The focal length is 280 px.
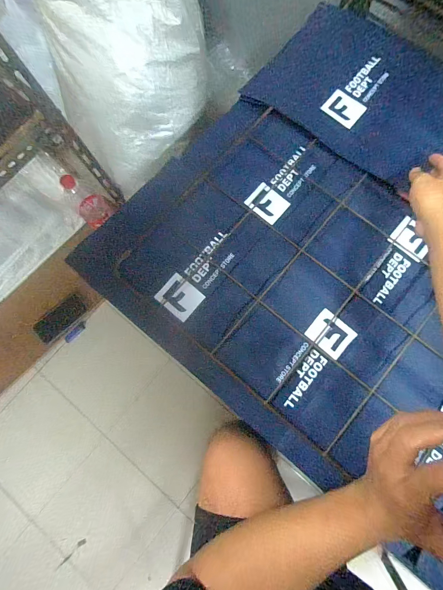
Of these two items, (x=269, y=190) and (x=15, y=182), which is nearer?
(x=269, y=190)

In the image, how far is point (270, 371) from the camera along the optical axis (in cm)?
40.2

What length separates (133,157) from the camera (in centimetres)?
77.0

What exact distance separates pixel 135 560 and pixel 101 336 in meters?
0.69

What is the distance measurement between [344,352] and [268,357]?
0.11 meters

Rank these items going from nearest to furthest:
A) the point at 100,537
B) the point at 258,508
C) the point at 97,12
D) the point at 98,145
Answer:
the point at 258,508, the point at 97,12, the point at 98,145, the point at 100,537

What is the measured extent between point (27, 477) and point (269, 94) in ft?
4.44

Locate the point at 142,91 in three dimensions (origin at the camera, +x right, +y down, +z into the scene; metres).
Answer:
(-0.189, -0.489, 0.677)

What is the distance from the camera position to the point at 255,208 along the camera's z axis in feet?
1.49

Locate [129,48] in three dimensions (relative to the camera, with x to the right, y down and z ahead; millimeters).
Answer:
(-201, -545, 622)

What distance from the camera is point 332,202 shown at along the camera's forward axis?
45.2cm

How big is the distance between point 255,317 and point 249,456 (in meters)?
0.19

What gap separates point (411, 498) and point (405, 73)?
0.62 m

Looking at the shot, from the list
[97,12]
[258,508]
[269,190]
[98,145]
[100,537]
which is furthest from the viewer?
[100,537]

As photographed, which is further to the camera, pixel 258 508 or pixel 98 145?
pixel 98 145

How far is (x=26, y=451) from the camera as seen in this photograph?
993 mm

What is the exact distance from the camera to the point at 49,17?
612mm

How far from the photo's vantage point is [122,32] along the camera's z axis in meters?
0.60

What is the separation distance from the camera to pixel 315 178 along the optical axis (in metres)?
0.47

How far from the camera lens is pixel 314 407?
39.8 centimetres

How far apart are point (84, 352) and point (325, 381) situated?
84.1 cm

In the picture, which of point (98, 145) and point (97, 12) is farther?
point (98, 145)

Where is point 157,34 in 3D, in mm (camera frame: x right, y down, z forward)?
(-140, -572, 619)
